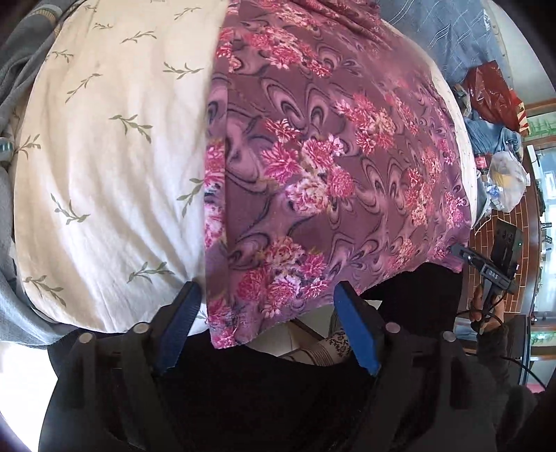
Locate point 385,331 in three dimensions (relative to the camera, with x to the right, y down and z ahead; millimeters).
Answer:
(46, 40, 69)

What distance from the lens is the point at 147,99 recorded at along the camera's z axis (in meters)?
0.081

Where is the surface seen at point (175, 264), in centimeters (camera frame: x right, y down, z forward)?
(-4.8, 1.8, 10.2)

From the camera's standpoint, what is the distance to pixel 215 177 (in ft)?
0.309

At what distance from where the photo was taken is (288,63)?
107 mm

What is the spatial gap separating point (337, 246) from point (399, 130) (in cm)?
13.5

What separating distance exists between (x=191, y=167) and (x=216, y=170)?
0.013 metres

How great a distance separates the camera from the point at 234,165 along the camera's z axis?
0.097m

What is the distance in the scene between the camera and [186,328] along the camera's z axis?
0.290 feet

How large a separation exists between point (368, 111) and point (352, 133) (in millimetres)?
34

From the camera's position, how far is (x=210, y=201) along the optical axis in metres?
0.095

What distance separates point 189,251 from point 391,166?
15.9 cm

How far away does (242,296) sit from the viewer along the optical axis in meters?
0.106

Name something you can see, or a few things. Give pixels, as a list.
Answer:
- red bag [490,90]
- clear plastic bag [507,181]
- brick-pattern floor [528,255]

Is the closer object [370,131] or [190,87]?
[190,87]

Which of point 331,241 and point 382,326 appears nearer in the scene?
point 382,326

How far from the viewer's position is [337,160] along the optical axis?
0.407ft
